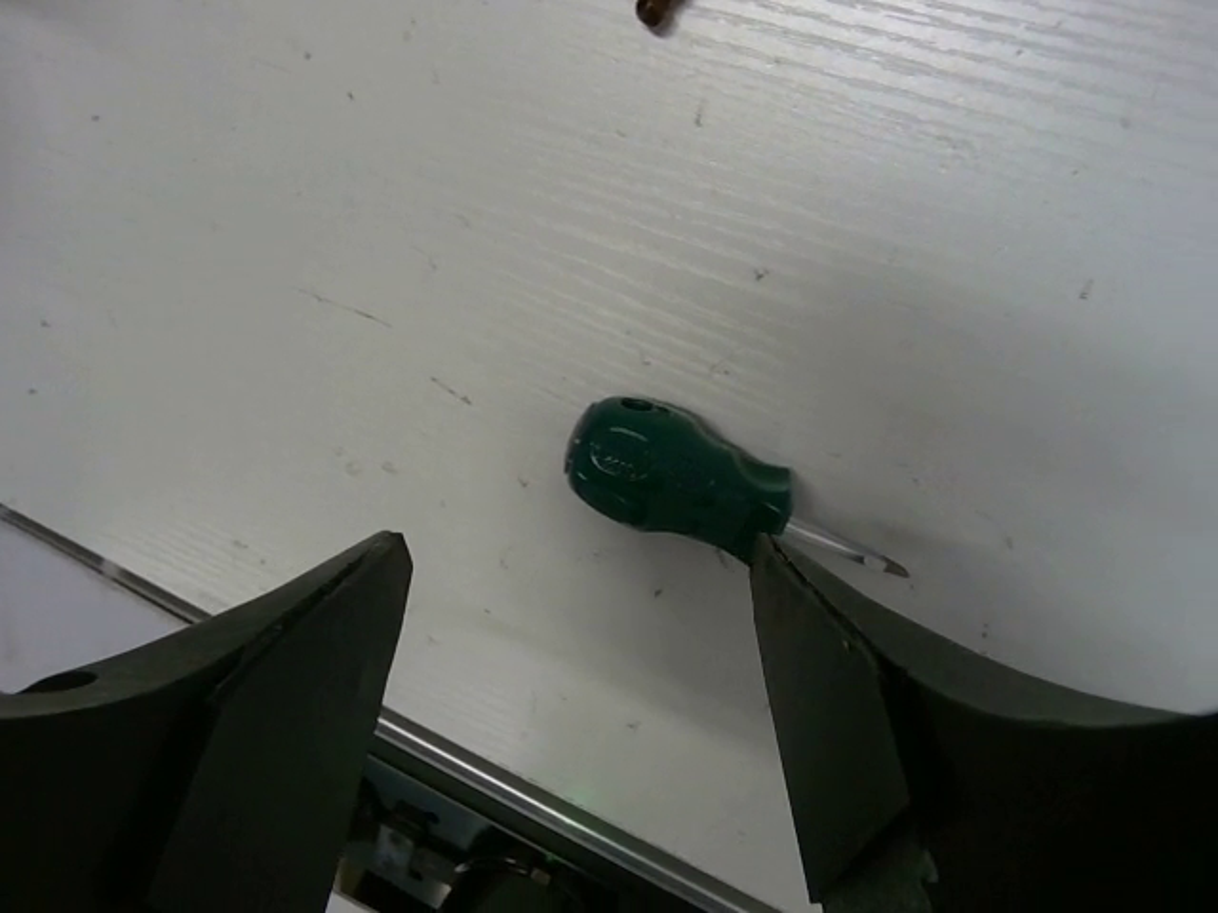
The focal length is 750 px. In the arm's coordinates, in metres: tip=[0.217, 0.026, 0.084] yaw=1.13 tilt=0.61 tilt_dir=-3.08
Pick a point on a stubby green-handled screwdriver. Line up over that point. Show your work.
Stubby green-handled screwdriver: pixel (649, 466)
Spot straight below the gripper: (645, 470)
Offset right in the image ~ 0.001 m
Offset up in the image ~ 0.000 m
Image right, in the arm's axes = (cos(yaw), sin(yaw)) = (cos(1.13), sin(1.13)) = (0.427, 0.904)
Image up, in the arm's axes = (-sin(yaw), cos(yaw)) = (-0.904, 0.427)
Move = offset right * image right + offset up * image up = 0.001 * (0.427, 0.904) + 0.000 * (-0.904, 0.427) = (0.000, 0.001) m
Goal = tip + move = (0.217, 0.026) + (0.000, 0.001) = (0.217, 0.027) m
Distance to move = sqrt(0.000**2 + 0.001**2) = 0.001 m
Lined up before moving (within 0.02 m)? 0.001 < 0.02, so yes
